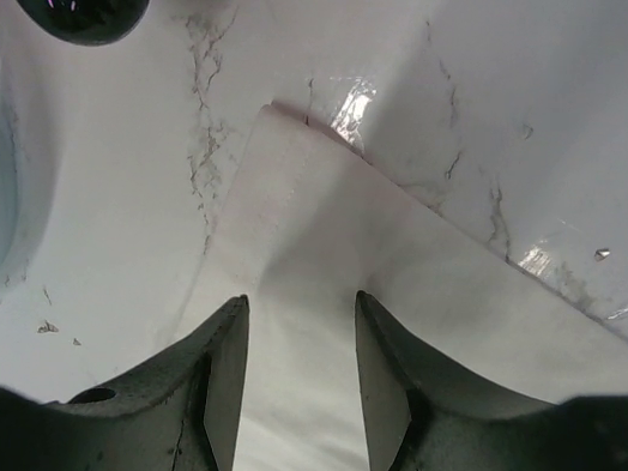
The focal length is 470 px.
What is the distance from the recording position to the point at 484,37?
0.12 metres

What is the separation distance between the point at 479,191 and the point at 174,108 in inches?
3.79

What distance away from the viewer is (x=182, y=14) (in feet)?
0.45

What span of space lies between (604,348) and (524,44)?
0.09m

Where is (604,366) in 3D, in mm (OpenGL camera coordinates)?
(85, -38, -136)

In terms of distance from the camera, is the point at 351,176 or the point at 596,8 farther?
the point at 351,176

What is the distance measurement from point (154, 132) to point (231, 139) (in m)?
0.03

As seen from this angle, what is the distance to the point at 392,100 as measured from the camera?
12.9 cm

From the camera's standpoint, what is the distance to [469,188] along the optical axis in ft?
0.43

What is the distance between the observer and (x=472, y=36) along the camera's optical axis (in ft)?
0.39

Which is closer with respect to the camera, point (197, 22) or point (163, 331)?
point (197, 22)

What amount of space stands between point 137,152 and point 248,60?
52mm

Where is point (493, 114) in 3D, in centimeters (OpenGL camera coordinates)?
(4.6, 3.1, -12.3)

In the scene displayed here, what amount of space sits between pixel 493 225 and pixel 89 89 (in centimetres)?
13.6

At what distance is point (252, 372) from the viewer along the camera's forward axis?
0.18m

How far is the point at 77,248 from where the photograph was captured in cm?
18.2

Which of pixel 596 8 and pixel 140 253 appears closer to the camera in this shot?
pixel 596 8

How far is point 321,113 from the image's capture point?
0.14m

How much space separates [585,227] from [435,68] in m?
0.06

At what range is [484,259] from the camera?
136 millimetres

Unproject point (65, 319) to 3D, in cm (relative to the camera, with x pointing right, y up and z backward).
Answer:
(-10.7, -3.6, -19.7)

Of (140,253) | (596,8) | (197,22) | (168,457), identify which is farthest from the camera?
(140,253)

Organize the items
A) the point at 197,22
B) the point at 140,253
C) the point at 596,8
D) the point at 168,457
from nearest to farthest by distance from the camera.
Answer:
the point at 168,457 < the point at 596,8 < the point at 197,22 < the point at 140,253
